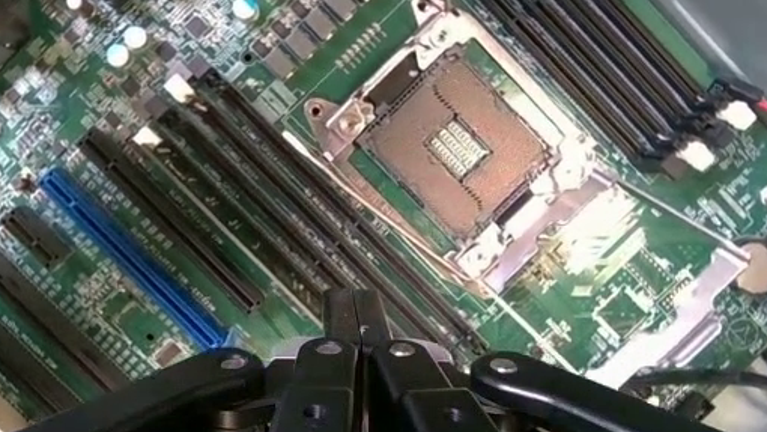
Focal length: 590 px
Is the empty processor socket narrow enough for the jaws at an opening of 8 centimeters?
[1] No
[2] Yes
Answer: 2
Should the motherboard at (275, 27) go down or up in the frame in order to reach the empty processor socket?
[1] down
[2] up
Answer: 1
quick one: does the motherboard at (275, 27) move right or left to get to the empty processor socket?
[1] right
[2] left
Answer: 1
